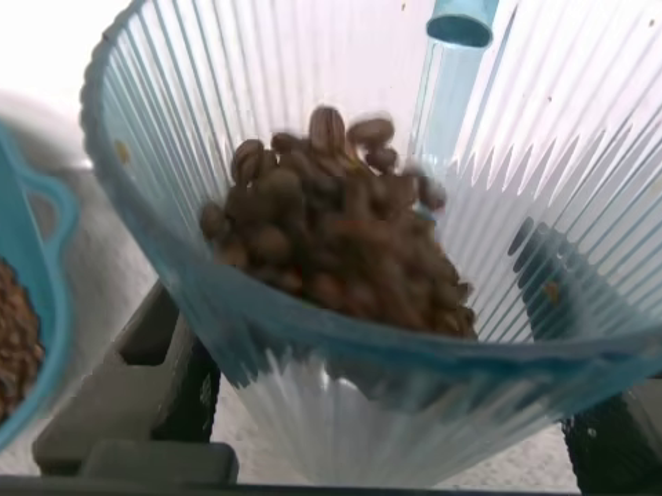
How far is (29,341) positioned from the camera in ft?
0.86

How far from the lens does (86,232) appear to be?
307mm

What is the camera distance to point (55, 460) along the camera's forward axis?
0.213ft

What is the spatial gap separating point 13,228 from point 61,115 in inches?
3.04

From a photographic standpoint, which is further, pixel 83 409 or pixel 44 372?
pixel 44 372

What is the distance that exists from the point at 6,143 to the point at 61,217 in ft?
0.18

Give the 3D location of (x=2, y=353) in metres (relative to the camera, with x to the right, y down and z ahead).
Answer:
(-0.186, 0.060, 0.255)

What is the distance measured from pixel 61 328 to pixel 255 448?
12.6cm

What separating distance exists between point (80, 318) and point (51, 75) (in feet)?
0.47

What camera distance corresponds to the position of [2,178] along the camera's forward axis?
24.8cm

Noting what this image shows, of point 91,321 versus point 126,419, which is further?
point 91,321

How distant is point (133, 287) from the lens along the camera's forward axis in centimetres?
29.3

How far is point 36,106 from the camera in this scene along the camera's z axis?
280mm

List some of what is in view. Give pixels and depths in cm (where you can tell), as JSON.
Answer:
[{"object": "basin", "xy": [0, 207], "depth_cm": 26.8}, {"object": "cup", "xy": [553, 207]}]

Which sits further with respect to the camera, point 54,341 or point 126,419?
point 54,341

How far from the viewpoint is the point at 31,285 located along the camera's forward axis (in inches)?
10.85

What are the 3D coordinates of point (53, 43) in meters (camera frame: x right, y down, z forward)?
(-0.150, -0.110, 0.244)

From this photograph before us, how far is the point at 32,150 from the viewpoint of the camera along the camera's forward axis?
0.31 metres
